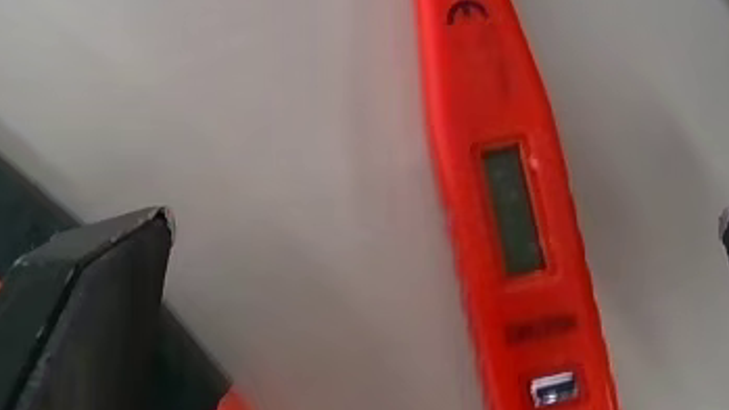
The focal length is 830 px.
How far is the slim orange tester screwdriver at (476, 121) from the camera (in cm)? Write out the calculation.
Physical size ≈ 1.7 cm
Edges: (429, 132), (549, 106)
Size in pixels = sqrt((549 - 429)^2 + (132 - 106)^2) = 123 px
Depth = focal length * physical size / size in pixels = 830 * 1.7 / 123 = 11.5 cm
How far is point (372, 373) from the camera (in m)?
0.120
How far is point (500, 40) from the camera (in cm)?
11.1
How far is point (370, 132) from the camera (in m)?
0.120
